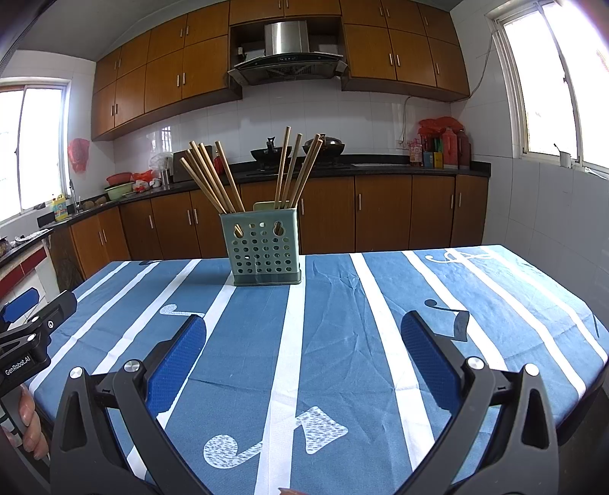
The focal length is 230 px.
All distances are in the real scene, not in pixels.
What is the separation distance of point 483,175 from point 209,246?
221.5 cm

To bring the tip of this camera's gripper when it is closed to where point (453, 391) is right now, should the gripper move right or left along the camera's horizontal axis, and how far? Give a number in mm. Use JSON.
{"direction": "right", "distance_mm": 49}

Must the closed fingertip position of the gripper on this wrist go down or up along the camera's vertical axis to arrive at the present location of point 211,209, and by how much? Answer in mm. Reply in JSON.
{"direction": "up", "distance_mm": 301}

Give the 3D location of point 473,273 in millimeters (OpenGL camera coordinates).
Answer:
(367, -57, -412)

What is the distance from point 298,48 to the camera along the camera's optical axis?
1346 mm

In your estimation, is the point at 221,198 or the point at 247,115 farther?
the point at 247,115

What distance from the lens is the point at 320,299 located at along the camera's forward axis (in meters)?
0.383

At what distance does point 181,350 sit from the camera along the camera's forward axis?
8.4cm

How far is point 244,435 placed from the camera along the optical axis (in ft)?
0.538

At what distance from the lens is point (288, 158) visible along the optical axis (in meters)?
1.721

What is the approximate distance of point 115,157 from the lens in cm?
191.9

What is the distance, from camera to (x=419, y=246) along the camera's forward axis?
163.8cm

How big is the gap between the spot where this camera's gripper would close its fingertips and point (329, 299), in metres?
0.263

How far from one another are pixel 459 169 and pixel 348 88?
114.9cm

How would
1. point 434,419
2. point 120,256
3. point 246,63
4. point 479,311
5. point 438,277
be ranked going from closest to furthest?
point 434,419
point 479,311
point 438,277
point 246,63
point 120,256

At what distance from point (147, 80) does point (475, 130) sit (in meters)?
2.912

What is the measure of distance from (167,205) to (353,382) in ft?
5.784

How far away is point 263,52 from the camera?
1586 millimetres

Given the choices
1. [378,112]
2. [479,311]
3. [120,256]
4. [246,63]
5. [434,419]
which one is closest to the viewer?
[434,419]

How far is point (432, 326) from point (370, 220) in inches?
53.17

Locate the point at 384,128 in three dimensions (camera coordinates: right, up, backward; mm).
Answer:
(728, 1079, -1847)

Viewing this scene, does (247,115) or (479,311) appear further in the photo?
(247,115)

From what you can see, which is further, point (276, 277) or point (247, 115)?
point (247, 115)

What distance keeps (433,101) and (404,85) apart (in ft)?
1.725

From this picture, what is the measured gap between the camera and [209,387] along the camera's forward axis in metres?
0.218

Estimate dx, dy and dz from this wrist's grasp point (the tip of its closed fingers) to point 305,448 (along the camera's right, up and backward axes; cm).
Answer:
(0.0, -14.3, -2.4)

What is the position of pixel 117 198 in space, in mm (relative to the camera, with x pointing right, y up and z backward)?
(-1806, 471, -1702)
